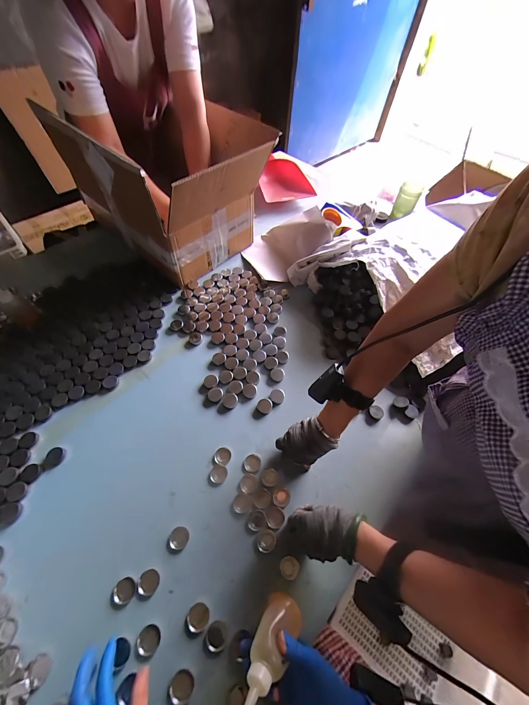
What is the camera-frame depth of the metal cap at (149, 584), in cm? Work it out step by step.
Opposite edges: (155, 569), (140, 598)
Physical span across the view ≈ 5.5 cm
Span in the image = √((155 − 140)² + (598 − 569)²) = 33 px
Focal length ≈ 270 px
Distance from the camera = focal length × physical span ÷ span in the image = 270 × 5.5 ÷ 33 = 45.0 cm
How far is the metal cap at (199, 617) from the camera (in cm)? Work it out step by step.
Opposite edges: (197, 602), (197, 635)
Physical span across the view ≈ 5.3 cm
Span in the image = 635 − 602 = 33 px
Distance from the camera = focal length × physical span ÷ span in the image = 270 × 5.3 ÷ 33 = 43.4 cm
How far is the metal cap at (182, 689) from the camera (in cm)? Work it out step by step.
Opposite edges: (186, 669), (176, 704)
Physical span across the view ≈ 5.3 cm
Span in the image = √((186 − 176)² + (704 − 669)²) = 36 px
Distance from the camera = focal length × physical span ÷ span in the image = 270 × 5.3 ÷ 36 = 39.8 cm
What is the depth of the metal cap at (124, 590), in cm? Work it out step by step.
Opposite edges: (133, 578), (113, 607)
Physical span across the view ≈ 5.7 cm
Span in the image = √((133 − 113)² + (607 − 578)²) = 35 px
Distance from the camera = focal length × physical span ÷ span in the image = 270 × 5.7 ÷ 35 = 44.0 cm
